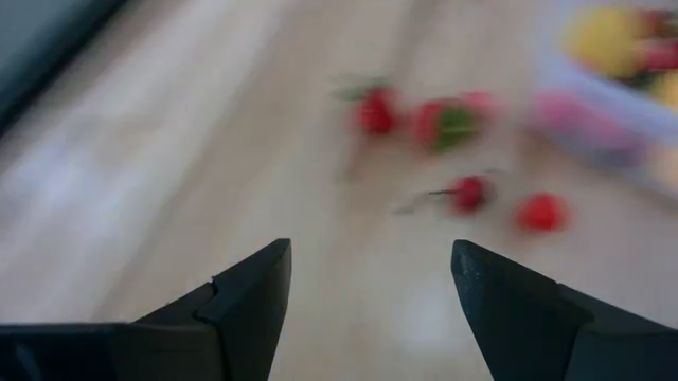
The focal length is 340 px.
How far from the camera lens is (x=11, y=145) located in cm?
24.4

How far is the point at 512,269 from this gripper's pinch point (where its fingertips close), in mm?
41

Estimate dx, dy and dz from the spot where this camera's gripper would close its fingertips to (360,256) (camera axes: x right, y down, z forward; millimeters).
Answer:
(1, 19, 98)

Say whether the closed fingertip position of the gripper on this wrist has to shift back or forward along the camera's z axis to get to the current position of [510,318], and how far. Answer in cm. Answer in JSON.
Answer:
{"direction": "back", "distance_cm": 3.4}

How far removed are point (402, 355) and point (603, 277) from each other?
0.422 feet

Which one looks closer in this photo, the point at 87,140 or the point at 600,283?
the point at 600,283

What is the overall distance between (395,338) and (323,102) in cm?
16.7

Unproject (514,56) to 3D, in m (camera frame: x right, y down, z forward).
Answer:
(0.137, -0.108, 0.270)

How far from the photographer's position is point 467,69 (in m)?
0.265

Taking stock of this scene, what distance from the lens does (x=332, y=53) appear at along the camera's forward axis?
273mm

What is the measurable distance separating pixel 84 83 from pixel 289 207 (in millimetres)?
199

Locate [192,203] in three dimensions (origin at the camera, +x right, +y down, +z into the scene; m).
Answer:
(-0.098, 0.007, 0.223)

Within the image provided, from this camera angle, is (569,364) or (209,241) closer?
(569,364)

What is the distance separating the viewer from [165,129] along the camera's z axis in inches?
9.70

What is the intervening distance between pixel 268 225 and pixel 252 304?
14.6 cm

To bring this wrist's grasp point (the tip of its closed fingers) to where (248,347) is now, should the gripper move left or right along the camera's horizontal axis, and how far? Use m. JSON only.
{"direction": "left", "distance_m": 0.030}

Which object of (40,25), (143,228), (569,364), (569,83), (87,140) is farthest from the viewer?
(40,25)

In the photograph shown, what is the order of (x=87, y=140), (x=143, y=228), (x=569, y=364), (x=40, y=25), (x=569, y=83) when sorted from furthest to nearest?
1. (x=40, y=25)
2. (x=87, y=140)
3. (x=143, y=228)
4. (x=569, y=83)
5. (x=569, y=364)

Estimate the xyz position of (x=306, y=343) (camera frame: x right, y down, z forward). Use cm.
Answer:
(-2.0, 8.3, 18.9)

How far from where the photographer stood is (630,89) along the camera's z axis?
0.228m

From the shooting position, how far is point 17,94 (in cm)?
24.3

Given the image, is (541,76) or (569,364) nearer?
(569,364)

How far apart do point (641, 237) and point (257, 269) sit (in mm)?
242

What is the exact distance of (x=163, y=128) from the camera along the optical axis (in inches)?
9.72

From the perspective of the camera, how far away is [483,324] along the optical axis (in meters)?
0.087

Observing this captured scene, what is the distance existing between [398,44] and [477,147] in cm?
10.7

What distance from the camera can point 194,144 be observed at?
0.241 meters
